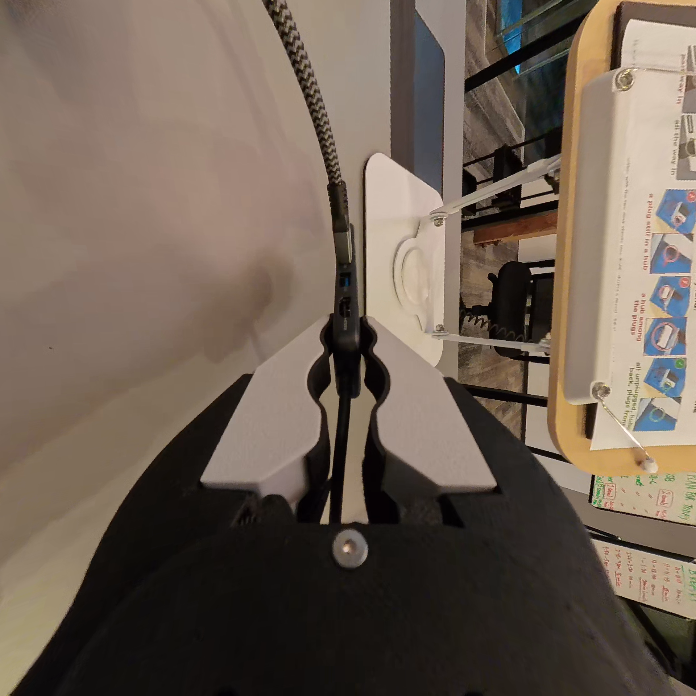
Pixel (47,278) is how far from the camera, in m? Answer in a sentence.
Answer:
Pixel (47,278) is at a depth of 0.128 m.
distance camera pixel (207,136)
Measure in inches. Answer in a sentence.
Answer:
From where the picture was taken, pixel (207,136) is about 6.8 in away.
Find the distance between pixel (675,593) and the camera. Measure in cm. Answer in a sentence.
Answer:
Pixel (675,593) has a depth from the camera of 102.1 cm.
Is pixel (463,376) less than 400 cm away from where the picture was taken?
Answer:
Yep.
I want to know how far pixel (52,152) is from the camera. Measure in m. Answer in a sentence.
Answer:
The depth of pixel (52,152) is 0.127 m.
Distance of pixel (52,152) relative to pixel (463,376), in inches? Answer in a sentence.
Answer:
Going straight from pixel (463,376) to pixel (52,152) covers 105.8 in.
